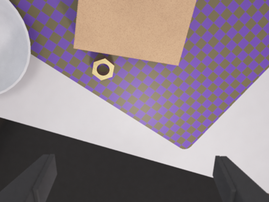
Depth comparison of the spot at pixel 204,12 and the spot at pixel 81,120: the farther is the spot at pixel 81,120.
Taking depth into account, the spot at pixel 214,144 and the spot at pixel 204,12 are 26 cm apart.
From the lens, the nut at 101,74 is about 43 cm away.
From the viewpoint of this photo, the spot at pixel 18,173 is 67 cm away.
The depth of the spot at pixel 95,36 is 36 cm.
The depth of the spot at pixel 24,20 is 40 cm.
